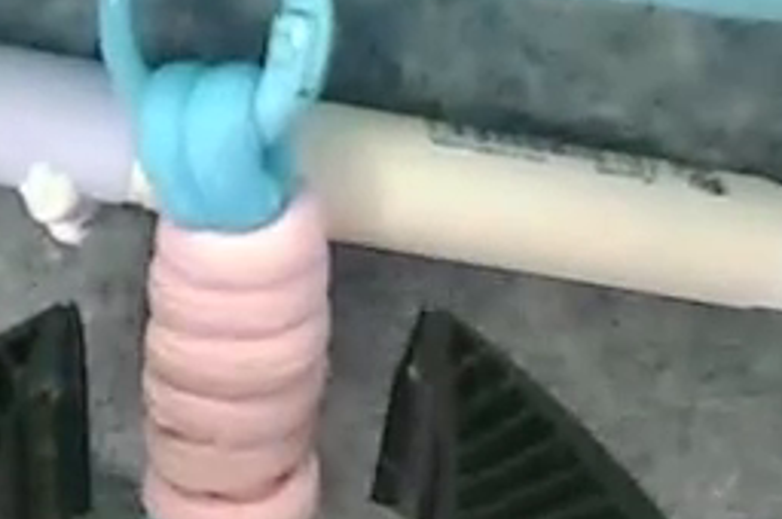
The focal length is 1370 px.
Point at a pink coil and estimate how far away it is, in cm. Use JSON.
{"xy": [236, 300], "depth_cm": 11.3}
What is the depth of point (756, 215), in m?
0.123
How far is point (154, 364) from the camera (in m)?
0.118
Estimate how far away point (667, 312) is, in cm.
13.4
